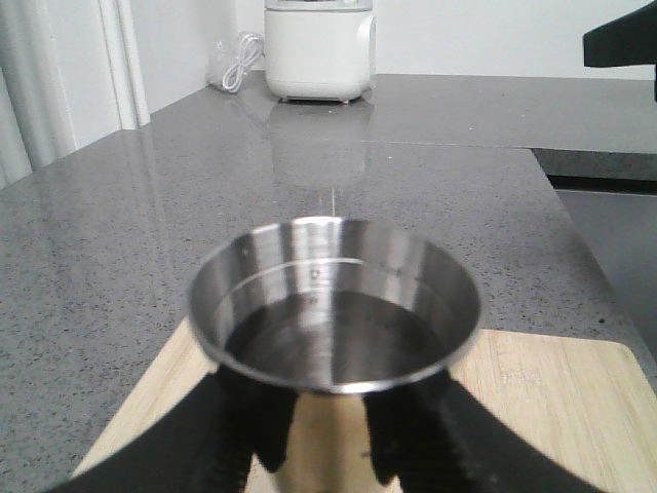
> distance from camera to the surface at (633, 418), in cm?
25.6
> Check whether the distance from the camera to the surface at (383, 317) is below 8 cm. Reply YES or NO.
NO
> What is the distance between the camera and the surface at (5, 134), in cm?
59.9
